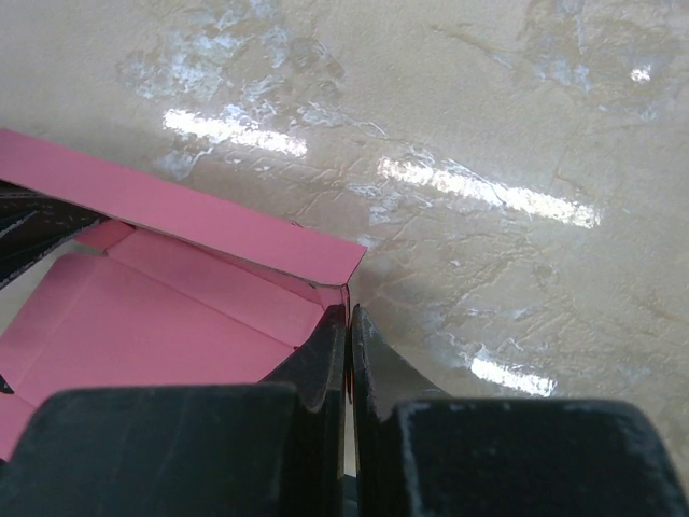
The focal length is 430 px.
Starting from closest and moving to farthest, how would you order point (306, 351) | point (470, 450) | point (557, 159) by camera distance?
point (470, 450)
point (306, 351)
point (557, 159)

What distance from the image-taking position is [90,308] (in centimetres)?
21.7

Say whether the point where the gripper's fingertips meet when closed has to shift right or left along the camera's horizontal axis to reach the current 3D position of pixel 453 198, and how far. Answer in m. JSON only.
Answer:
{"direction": "right", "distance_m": 0.052}

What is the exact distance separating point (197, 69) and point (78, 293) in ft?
0.441

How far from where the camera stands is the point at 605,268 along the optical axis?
0.675ft

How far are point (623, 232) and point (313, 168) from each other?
0.157m

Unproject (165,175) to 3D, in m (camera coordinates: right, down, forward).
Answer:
(-0.103, -0.049, 0.231)

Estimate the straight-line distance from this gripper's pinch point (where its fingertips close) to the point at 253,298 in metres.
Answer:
0.081

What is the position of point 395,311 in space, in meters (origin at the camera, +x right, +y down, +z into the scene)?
(0.022, 0.024, 0.220)

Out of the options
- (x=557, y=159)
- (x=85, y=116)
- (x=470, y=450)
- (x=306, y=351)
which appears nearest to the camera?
(x=470, y=450)

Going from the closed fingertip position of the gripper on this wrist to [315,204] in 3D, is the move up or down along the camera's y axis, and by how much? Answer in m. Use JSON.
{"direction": "up", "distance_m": 0.050}

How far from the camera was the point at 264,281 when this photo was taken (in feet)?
0.709

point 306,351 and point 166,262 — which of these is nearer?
point 306,351

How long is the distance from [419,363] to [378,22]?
175 mm

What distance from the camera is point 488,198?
21.1 cm

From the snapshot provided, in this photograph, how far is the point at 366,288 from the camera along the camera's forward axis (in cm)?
22.1

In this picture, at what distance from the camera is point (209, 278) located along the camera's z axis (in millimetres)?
218

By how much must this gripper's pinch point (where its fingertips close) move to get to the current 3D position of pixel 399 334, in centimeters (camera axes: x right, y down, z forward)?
(2.6, 1.8, 7.1)

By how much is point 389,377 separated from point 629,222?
179 mm

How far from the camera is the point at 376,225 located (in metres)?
0.218

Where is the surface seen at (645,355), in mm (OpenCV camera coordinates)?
(144, 45, 206)

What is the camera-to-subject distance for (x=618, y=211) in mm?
204

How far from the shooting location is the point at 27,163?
14.9 cm

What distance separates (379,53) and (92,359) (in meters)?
0.212

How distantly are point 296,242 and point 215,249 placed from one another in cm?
2.5

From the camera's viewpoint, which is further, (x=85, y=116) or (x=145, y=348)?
(x=85, y=116)

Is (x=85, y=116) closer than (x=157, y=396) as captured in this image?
No
